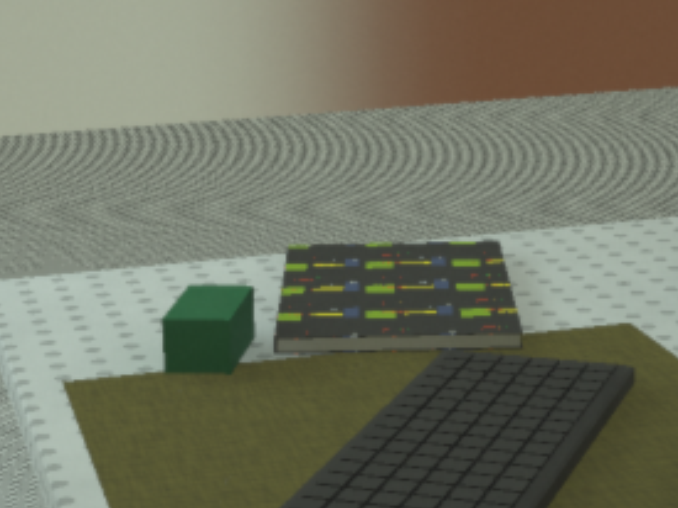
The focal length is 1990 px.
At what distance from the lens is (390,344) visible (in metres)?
1.358

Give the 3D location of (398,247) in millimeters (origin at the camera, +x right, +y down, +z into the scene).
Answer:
(47, -5, 1578)

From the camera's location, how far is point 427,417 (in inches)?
46.29

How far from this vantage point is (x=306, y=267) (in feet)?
5.014

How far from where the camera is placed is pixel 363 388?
1284 mm

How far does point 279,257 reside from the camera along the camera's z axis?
1608 millimetres

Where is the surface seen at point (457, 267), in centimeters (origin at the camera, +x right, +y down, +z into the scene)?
(9.1, 1.0, 151.7)

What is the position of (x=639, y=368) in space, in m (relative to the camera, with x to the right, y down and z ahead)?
(0.199, 0.076, 1.306)

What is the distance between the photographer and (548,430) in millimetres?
1150

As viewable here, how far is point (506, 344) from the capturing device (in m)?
1.356

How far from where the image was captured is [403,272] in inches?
59.34

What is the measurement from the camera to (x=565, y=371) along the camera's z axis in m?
1.252
